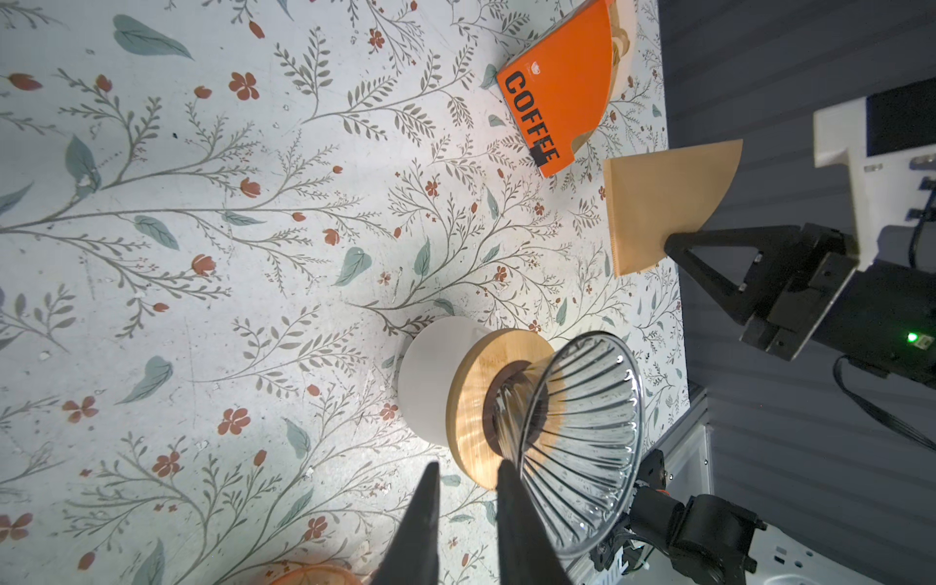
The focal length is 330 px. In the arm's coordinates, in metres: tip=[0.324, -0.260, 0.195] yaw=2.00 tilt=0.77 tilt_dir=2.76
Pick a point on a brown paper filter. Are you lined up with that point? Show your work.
Brown paper filter: pixel (664, 189)
Where the gripper would land if lowered vertically: (321, 375)
Offset right in the picture ≈ 0.238 m
Offset up in the picture ≈ 0.138 m
Picture right, in the arm's axes = (cos(yaw), sin(yaw)) = (cos(2.00), sin(2.00)) = (-0.416, 0.909)
Picture up, in the arm's axes = (-sin(yaw), cos(yaw)) = (-0.909, -0.416)
Move = offset right × picture right + offset up × picture up = 0.238 × (-0.416, 0.909) + 0.138 × (-0.909, -0.416) = (-0.224, 0.159) m
Goal = tip + move = (0.324, -0.260) + (-0.224, 0.159) = (0.100, -0.101) m
Distance to move = √((-0.224)² + 0.159²) = 0.275 m
Lined up (within 0.02 m)? 0.275 ≥ 0.02, so no
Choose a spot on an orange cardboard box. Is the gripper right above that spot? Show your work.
Orange cardboard box: pixel (560, 80)
Where the gripper would land if lowered vertically: (321, 375)
Offset right in the picture ≈ 0.180 m
Offset up in the picture ≈ 0.235 m
Picture right, in the arm's axes = (cos(yaw), sin(yaw)) = (cos(2.00), sin(2.00)) = (-0.416, 0.909)
Picture up, in the arm's axes = (-sin(yaw), cos(yaw)) = (-0.909, -0.416)
Move = offset right × picture right + offset up × picture up = 0.180 × (-0.416, 0.909) + 0.235 × (-0.909, -0.416) = (-0.288, 0.066) m
Goal = tip + move = (0.324, -0.260) + (-0.288, 0.066) = (0.036, -0.194) m
Distance to move = √((-0.288)² + 0.066²) = 0.295 m
Lined up (within 0.02 m)? 0.295 ≥ 0.02, so no
